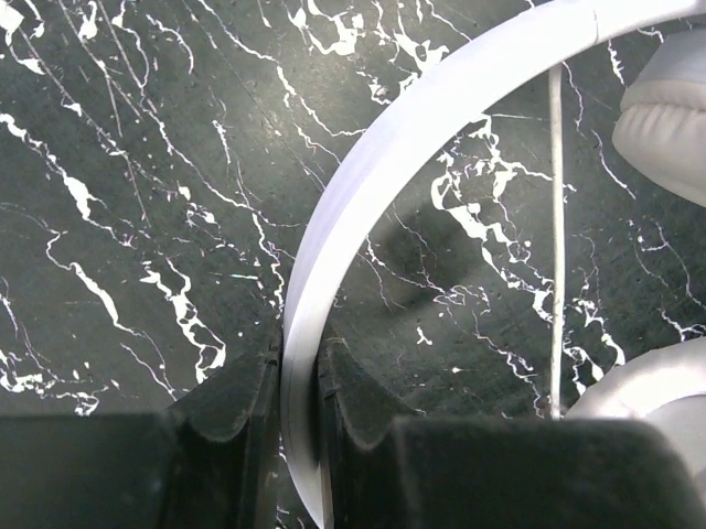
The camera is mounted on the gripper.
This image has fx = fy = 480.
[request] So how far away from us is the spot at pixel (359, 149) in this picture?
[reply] Around 108 mm.
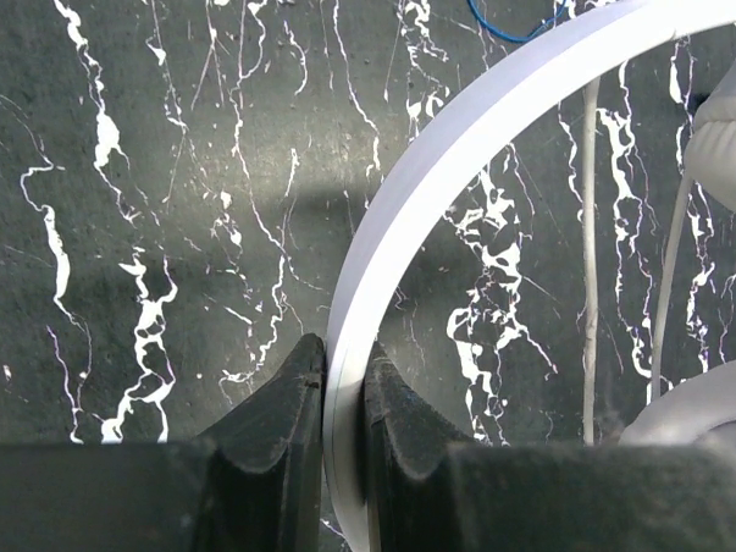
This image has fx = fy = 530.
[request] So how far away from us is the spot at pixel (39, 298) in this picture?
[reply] Around 272 mm.
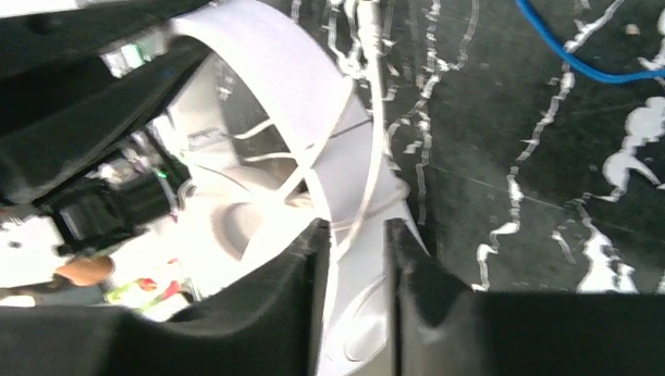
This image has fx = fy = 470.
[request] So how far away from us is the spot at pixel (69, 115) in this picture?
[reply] Around 183 mm.
